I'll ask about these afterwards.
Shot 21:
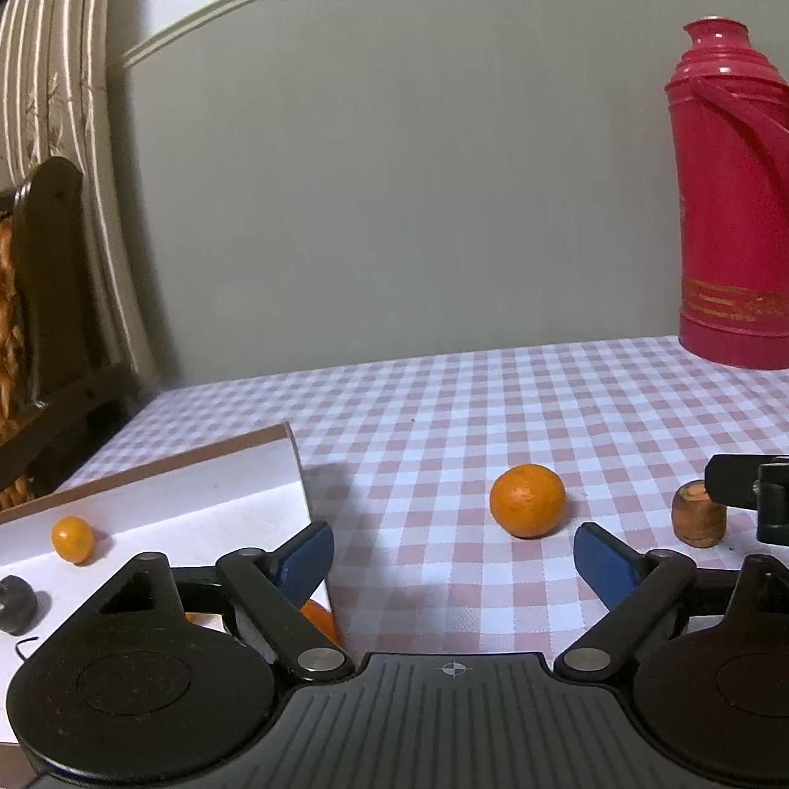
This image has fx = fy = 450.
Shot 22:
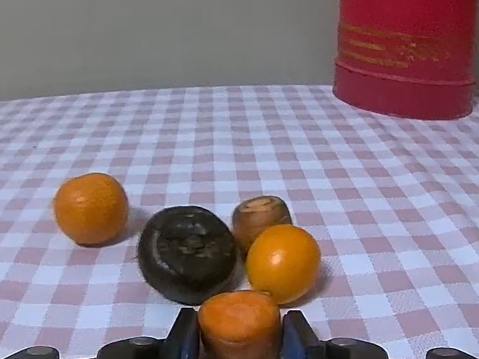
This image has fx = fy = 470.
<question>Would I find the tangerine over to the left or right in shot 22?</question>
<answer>left</answer>
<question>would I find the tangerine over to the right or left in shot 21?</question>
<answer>right</answer>
